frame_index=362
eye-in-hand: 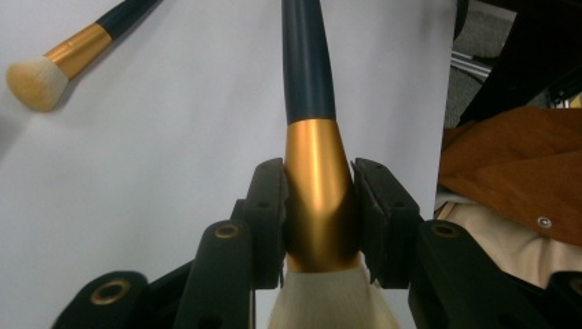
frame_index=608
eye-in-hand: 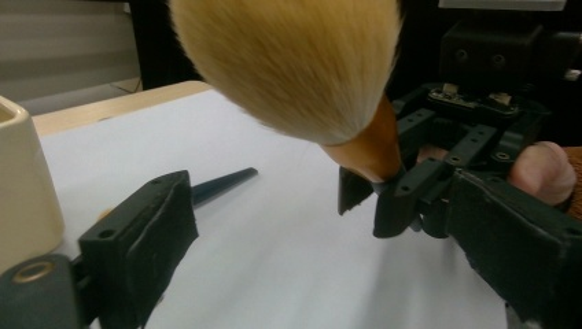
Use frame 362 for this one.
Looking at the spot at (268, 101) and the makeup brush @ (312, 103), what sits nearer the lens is the makeup brush @ (312, 103).
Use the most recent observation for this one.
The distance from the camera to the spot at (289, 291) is 232 mm.
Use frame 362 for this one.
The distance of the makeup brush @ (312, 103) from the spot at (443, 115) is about 223 mm.
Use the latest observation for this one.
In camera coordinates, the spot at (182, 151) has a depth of 370 mm.
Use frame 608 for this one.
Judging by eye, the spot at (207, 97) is 527 mm from the camera.
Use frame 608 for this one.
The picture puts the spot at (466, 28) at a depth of 172 mm.
